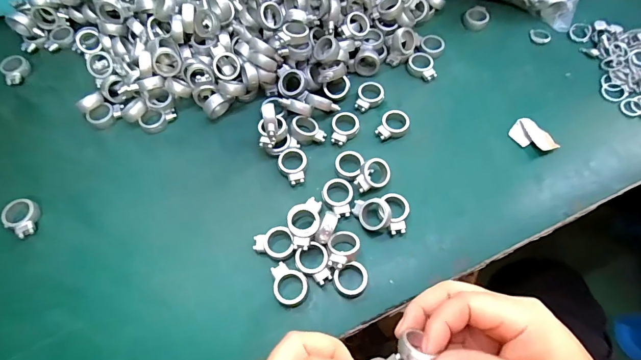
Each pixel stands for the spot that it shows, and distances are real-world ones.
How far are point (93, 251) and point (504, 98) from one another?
40.8cm

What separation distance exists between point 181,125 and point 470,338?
0.306 meters

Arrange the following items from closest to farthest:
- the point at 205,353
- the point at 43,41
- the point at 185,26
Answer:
1. the point at 205,353
2. the point at 185,26
3. the point at 43,41

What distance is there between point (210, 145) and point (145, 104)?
0.241ft

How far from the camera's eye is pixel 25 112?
356 millimetres

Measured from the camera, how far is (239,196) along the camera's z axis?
31.8 cm

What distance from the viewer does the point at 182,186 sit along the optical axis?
32.2cm

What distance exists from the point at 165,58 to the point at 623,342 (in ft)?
3.831

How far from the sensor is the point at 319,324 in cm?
26.7

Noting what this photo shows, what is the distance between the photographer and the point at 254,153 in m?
0.335

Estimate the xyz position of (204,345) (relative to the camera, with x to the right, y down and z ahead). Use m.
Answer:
(-0.086, 0.122, 0.262)

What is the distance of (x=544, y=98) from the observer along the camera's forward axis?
1.169ft

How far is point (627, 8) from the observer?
40.6 cm

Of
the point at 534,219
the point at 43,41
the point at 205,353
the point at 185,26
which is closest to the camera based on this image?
the point at 205,353

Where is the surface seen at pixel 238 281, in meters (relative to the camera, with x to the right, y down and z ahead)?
(-0.065, 0.081, 0.282)

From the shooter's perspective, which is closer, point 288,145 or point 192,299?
point 192,299

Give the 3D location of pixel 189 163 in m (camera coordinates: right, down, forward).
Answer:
(-0.123, -0.016, 0.333)

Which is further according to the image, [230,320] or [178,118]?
[178,118]

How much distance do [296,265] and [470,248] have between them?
0.144 m

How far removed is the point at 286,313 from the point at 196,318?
2.69 inches

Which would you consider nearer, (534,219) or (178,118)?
(534,219)

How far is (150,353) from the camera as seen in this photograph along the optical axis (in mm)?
261

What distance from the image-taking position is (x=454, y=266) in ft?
0.937
